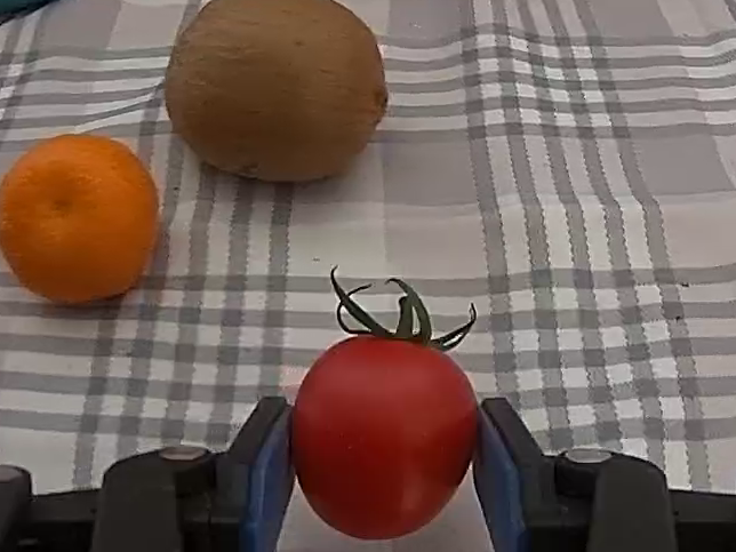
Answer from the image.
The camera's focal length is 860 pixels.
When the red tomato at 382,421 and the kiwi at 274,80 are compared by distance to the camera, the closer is the red tomato.
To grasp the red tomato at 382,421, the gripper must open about thirty-two millimetres.
